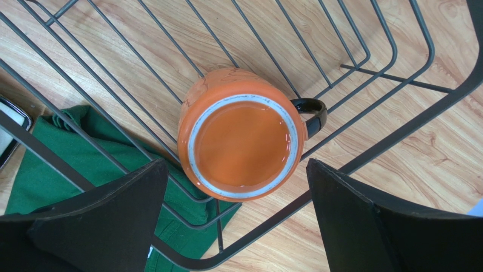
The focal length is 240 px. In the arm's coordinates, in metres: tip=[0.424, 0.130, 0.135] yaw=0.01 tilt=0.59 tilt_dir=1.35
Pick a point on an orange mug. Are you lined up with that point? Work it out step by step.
Orange mug: at (244, 142)
Where the gripper would land: (236, 159)
Offset right in the image ≈ 0.005 m
Offset up in the image ≈ 0.011 m
Image right, in the arm's axes = (cos(yaw), sin(yaw)) = (cos(0.01), sin(0.01)) = (1.000, 0.010)
Image up, in the arm's axes = (-sin(yaw), cos(yaw)) = (-0.010, 1.000)
Move = offset right × image right + offset up × image up = 0.005 × (1.000, 0.010) + 0.011 × (-0.010, 1.000) = (0.005, 0.011) m
Goal = tip + move = (0.424, 0.130) + (0.005, 0.011) = (0.429, 0.141) m
Length of the move = √(0.005² + 0.011²) = 0.012 m
Lined up (within 0.02 m)? 0.012 < 0.02, so yes
